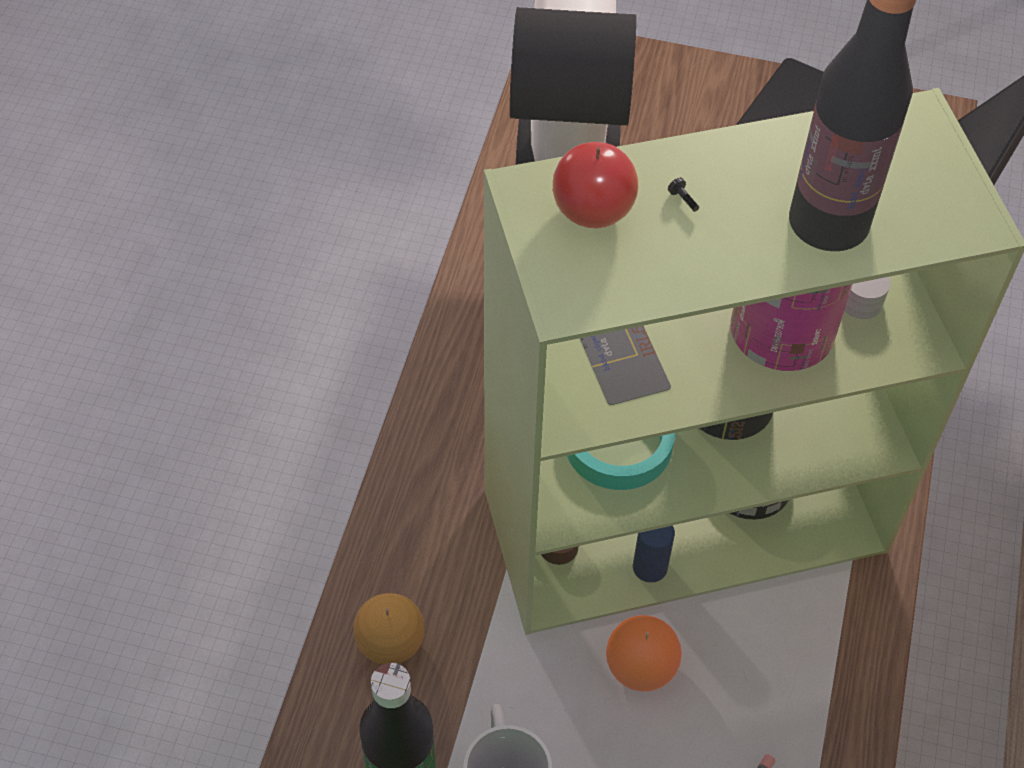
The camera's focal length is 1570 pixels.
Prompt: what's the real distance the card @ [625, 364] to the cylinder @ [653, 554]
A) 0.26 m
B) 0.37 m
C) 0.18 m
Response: A

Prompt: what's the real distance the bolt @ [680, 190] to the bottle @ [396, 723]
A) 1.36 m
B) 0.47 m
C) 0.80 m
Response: B

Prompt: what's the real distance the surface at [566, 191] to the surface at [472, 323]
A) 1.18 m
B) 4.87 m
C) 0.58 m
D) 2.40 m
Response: C

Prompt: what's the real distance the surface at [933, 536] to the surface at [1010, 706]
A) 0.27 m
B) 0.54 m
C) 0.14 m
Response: A

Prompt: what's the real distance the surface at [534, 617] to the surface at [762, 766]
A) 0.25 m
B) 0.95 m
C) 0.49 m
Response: A

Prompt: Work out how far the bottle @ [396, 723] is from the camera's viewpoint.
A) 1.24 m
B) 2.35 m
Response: A

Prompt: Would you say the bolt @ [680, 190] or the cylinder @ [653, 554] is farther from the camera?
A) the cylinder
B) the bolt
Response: A

